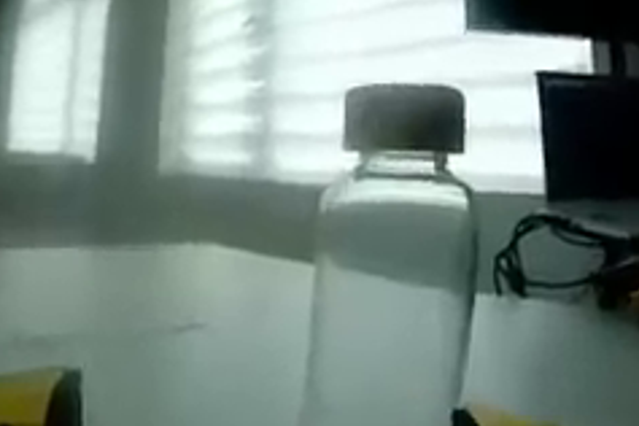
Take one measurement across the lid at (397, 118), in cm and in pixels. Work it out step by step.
Physical size: about 4.6 cm
Edge pixels: (346, 118), (465, 118)
Apparent size = 465 - 346 = 119 px
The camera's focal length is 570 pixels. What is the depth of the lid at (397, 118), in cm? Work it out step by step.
Depth = focal length * physical size / apparent size = 570 * 4.6 / 119 = 22.0 cm
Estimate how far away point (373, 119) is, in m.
0.214
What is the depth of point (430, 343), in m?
0.200
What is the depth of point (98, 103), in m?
2.887
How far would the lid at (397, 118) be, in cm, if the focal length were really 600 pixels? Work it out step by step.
Depth = focal length * physical size / apparent size = 600 * 4.6 / 119 = 23.2 cm
